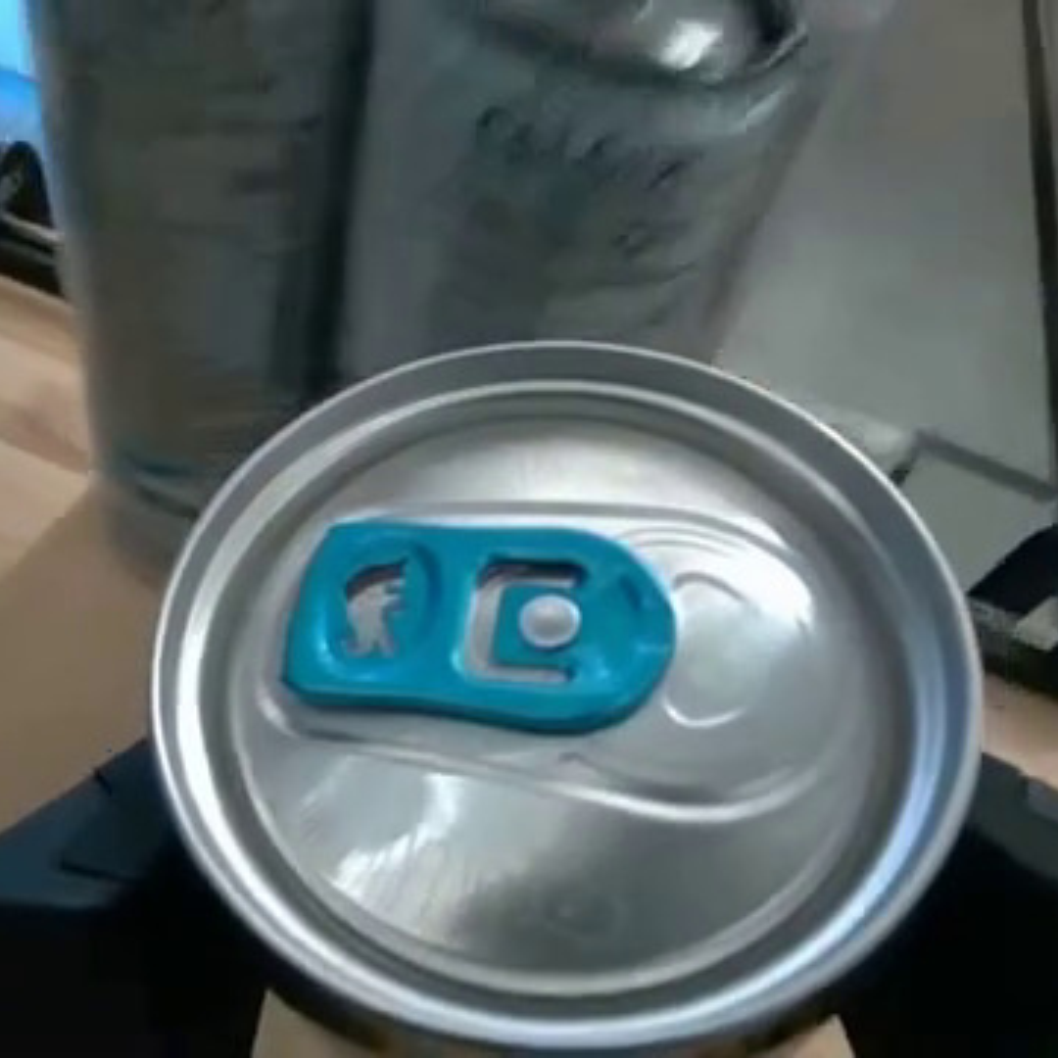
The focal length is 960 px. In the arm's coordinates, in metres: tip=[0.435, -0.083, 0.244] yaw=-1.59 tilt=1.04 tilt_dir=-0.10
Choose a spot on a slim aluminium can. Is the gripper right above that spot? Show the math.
Slim aluminium can: pixel (201, 89)
Where the gripper would land: (551, 691)
Error right in the picture ~ -0.049 m
Error up in the picture ~ 0.075 m
Picture right, in the arm's axes = (cos(yaw), sin(yaw)) = (cos(-1.59), sin(-1.59)) = (-0.019, -1.000)
Picture up, in the arm's axes = (-sin(yaw), cos(yaw)) = (1.000, -0.019)
Move = error right * picture right + error up * picture up = -0.049 * (-0.019, -1.000) + 0.075 * (1.000, -0.019) = (0.076, 0.048) m
Goal = tip + move = (0.435, -0.083) + (0.076, 0.048) = (0.511, -0.035) m
Length of the move = sqrt(0.076**2 + 0.048**2) = 0.090 m
Lined up (within 0.02 m)? 0.090 >= 0.02, so no
